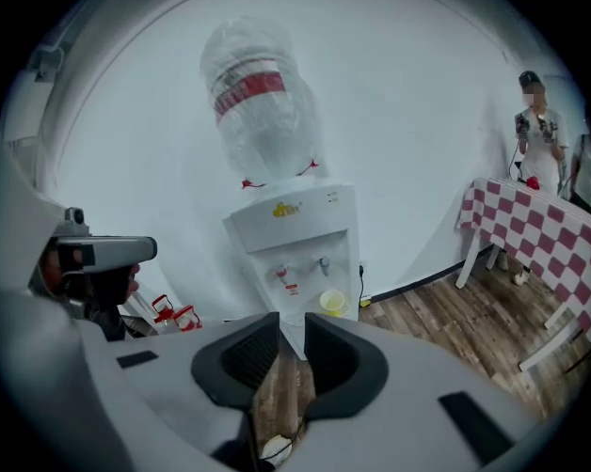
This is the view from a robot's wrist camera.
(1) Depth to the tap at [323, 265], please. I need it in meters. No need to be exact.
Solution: approx. 0.33 meters
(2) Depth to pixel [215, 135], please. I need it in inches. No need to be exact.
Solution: approx. 17 inches
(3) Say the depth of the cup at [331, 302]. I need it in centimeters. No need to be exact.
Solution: approx. 41 centimeters
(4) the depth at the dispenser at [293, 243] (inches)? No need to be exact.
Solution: approx. 13 inches
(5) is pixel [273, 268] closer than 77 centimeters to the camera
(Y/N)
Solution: Y
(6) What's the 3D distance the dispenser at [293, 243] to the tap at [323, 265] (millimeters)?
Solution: approx. 89 millimeters
